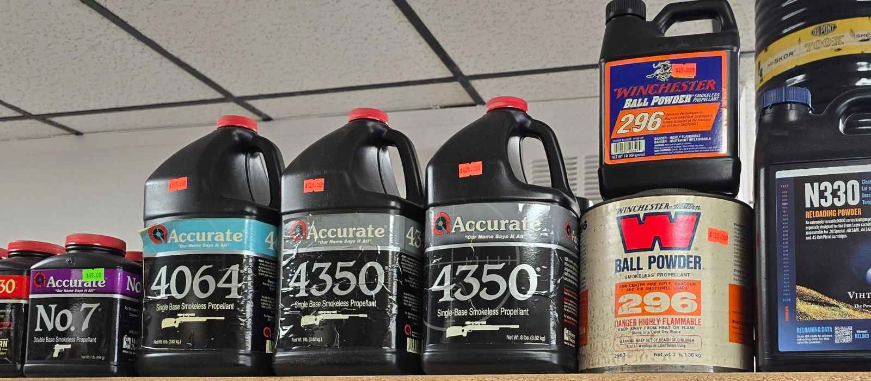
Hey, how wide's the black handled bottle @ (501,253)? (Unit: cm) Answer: 13.6 centimetres
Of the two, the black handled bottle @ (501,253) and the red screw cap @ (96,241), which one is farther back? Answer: The red screw cap
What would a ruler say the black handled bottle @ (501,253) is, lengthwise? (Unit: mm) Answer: 249 millimetres
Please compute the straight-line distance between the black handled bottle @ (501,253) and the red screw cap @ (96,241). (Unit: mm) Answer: 465 millimetres
